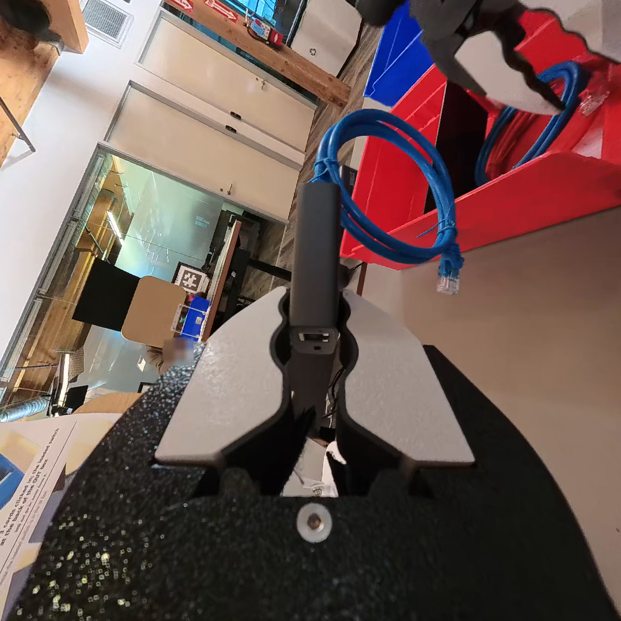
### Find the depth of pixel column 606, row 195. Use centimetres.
The camera is 22.7 centimetres from pixel column 606, row 195.

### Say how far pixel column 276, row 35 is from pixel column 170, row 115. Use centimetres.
~175.6 centimetres

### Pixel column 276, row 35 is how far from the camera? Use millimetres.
Approximately 3052 millimetres.

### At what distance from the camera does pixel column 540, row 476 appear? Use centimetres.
It's roughly 5.9 centimetres from the lens.

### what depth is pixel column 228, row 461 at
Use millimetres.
63 millimetres from the camera.

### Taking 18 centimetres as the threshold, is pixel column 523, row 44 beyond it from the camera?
Yep

